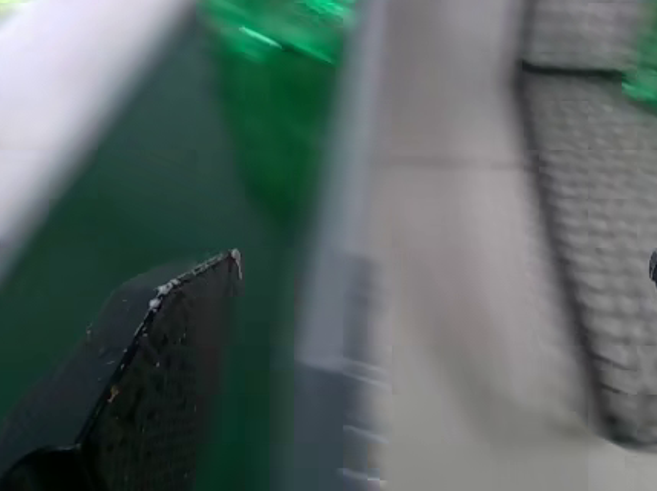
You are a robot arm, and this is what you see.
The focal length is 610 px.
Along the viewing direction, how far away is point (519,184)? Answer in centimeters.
About 30 cm.

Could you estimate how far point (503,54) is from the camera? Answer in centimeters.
I'd say 40 cm.

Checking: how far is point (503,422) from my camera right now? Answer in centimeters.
I'd say 20 cm.

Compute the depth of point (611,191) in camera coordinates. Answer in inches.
Looks like 12 in.

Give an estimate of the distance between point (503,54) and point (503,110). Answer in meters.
About 0.07 m.

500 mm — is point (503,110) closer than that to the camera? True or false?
true

